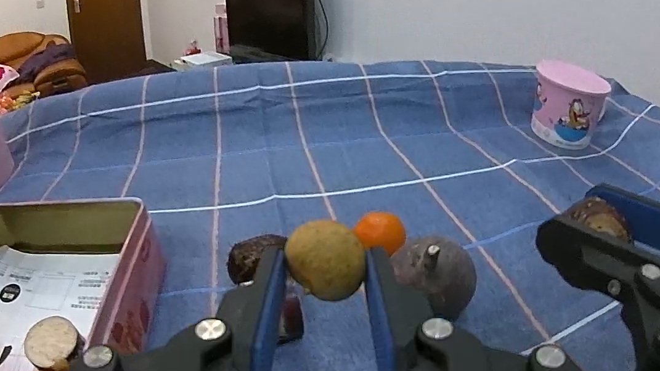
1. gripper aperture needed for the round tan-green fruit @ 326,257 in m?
0.024
